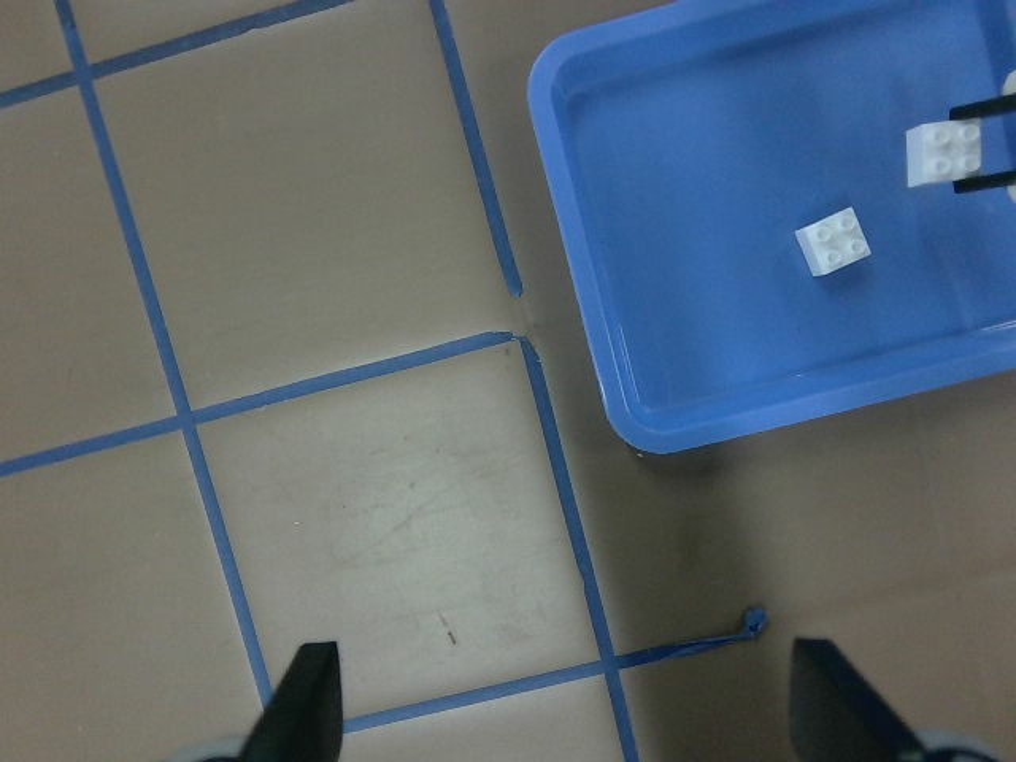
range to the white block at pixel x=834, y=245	46.3cm
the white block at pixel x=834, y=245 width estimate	3.7cm
